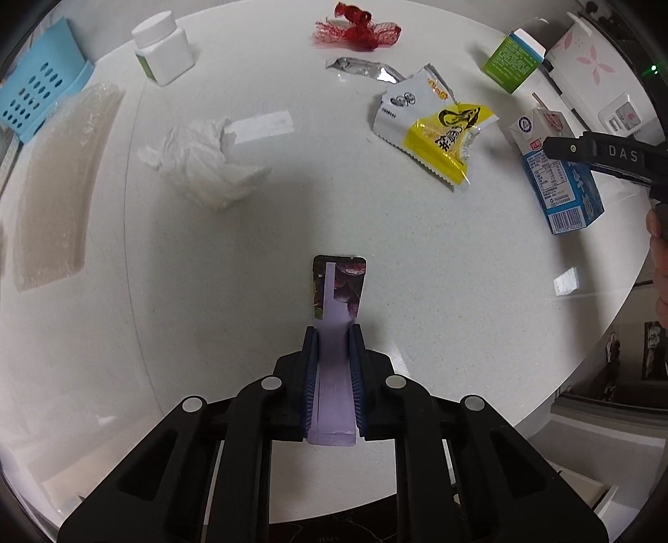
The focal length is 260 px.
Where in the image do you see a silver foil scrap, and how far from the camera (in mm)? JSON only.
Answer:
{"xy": [363, 69], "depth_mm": 166}

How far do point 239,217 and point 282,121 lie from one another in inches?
2.96

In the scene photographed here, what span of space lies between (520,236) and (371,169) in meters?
0.130

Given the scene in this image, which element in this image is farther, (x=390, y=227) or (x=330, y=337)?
(x=390, y=227)

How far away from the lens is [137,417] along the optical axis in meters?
0.112

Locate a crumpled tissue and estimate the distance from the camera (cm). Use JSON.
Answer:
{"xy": [205, 166], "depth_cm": 11.5}

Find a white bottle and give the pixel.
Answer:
[165,54]

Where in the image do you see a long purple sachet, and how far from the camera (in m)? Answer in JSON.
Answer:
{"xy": [340, 284], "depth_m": 0.130}

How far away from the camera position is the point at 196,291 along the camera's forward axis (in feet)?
0.426

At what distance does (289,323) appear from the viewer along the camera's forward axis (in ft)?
0.439

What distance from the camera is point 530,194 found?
17.1cm

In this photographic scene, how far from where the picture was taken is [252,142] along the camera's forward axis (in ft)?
0.478

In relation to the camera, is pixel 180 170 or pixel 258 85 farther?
pixel 258 85

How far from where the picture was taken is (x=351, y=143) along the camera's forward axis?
0.503 ft

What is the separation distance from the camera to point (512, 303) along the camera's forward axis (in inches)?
6.01

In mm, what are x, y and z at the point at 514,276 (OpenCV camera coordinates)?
(137, 1, 156)

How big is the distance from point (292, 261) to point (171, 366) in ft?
0.315

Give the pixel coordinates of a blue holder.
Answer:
(37, 96)

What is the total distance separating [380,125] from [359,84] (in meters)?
0.055

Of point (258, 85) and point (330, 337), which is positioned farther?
point (258, 85)

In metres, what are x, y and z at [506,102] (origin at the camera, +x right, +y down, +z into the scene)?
(0.200, -0.197, 0.191)

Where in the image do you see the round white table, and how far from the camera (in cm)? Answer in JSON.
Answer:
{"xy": [417, 259], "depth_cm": 14.7}

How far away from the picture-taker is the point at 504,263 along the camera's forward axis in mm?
156
